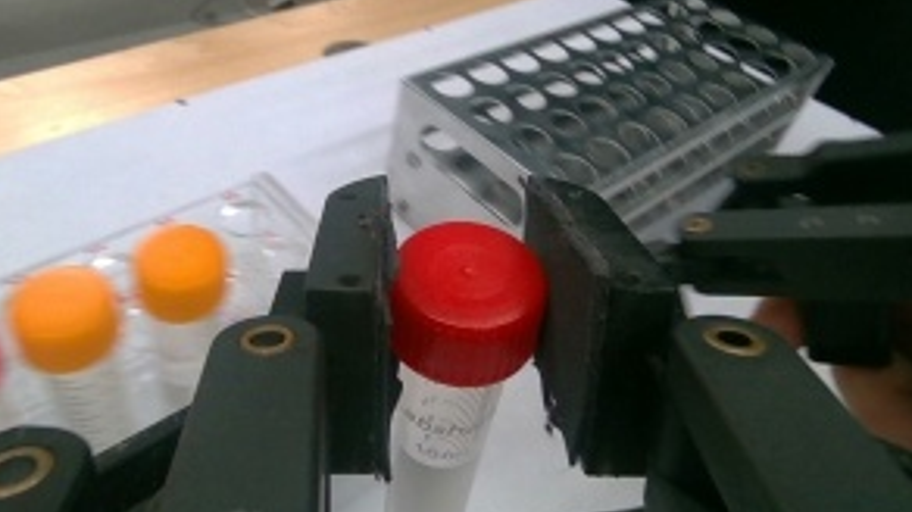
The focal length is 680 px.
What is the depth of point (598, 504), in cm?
24.9
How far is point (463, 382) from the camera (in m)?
0.10
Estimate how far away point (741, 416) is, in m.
0.06
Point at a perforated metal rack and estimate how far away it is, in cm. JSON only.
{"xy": [619, 104], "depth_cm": 31.6}
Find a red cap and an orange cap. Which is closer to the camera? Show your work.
Red cap: pixel (473, 285), depth ~ 9.8 cm
Orange cap: pixel (64, 301), depth ~ 13.5 cm
Comparison: 9.8 < 13.5
Closer: red cap
